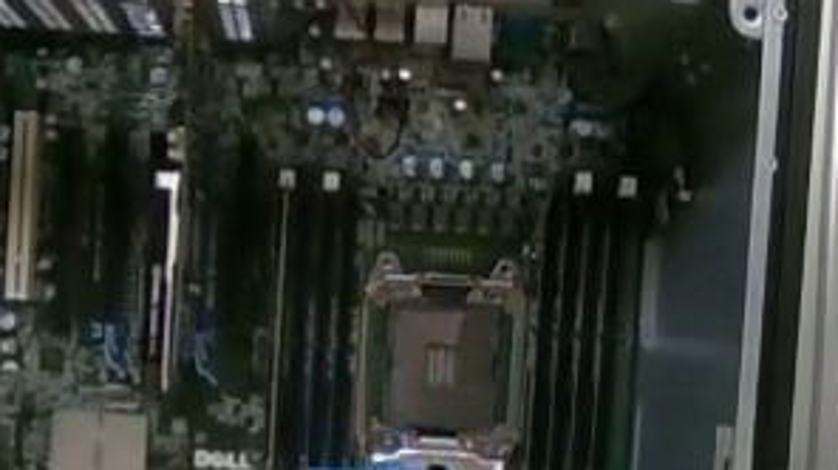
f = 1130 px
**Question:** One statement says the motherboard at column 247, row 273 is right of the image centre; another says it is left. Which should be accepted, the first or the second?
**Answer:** The second

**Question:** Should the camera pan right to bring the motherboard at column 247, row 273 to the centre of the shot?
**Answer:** No

